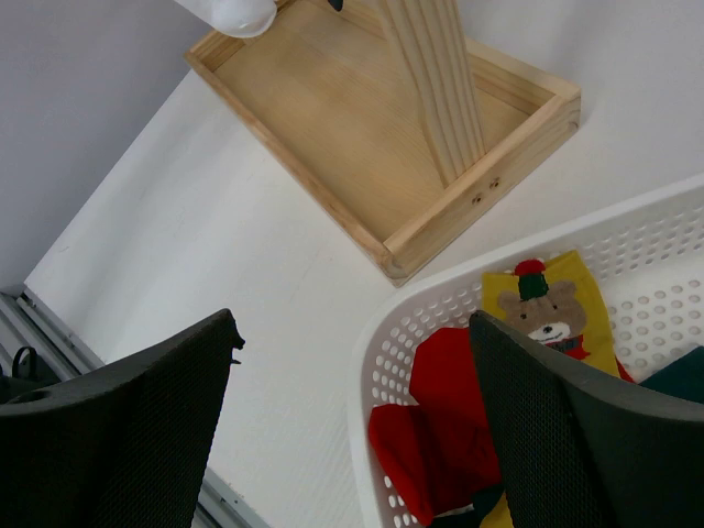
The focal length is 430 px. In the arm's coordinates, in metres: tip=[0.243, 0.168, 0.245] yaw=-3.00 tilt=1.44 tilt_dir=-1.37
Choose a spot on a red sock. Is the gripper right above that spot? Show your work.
Red sock: at (451, 429)
Going straight down, the gripper lands at: (459, 417)
Offset right in the image ≈ -0.011 m
Offset up in the image ≈ -0.004 m
Image right, in the arm's axes = (cos(yaw), sin(yaw)) = (cos(-3.00), sin(-3.00)) = (-0.990, -0.141)
Image up, in the arm's axes = (-sin(yaw), cos(yaw)) = (0.141, -0.990)
Move = offset right × image right + offset up × image up = -0.011 × (-0.990, -0.141) + (-0.004) × (0.141, -0.990) = (0.010, 0.006) m
Target = tip + move = (0.243, 0.168) + (0.010, 0.006) = (0.253, 0.174) m
Length of the move = √(0.010² + 0.006²) = 0.012 m
Lined up (within 0.02 m)? 0.012 < 0.02, so yes
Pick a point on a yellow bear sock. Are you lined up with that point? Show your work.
Yellow bear sock: at (546, 315)
Going straight down, the gripper lands at: (459, 417)
Offset right in the image ≈ 0.067 m
Offset up in the image ≈ 0.054 m
Image right, in the arm's axes = (cos(yaw), sin(yaw)) = (cos(-3.00), sin(-3.00)) = (-0.990, -0.141)
Image up, in the arm's axes = (-sin(yaw), cos(yaw)) = (0.141, -0.990)
Move = offset right × image right + offset up × image up = 0.067 × (-0.990, -0.141) + 0.054 × (0.141, -0.990) = (-0.059, -0.063) m
Target = tip + move = (0.243, 0.168) + (-0.059, -0.063) = (0.184, 0.105) m
Length of the move = √((-0.059)² + (-0.063)²) = 0.086 m
Lined up (within 0.02 m)? 0.086 ≥ 0.02, so no
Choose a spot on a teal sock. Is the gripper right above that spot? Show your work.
Teal sock: at (682, 374)
Going straight down, the gripper lands at: (459, 417)
Offset right in the image ≈ 0.140 m
Offset up in the image ≈ 0.017 m
Image right, in the arm's axes = (cos(yaw), sin(yaw)) = (cos(-3.00), sin(-3.00)) = (-0.990, -0.141)
Image up, in the arm's axes = (-sin(yaw), cos(yaw)) = (0.141, -0.990)
Move = offset right × image right + offset up × image up = 0.140 × (-0.990, -0.141) + 0.017 × (0.141, -0.990) = (-0.136, -0.037) m
Target = tip + move = (0.243, 0.168) + (-0.136, -0.037) = (0.107, 0.131) m
Length of the move = √((-0.136)² + (-0.037)²) = 0.141 m
Lined up (within 0.02 m)? 0.141 ≥ 0.02, so no
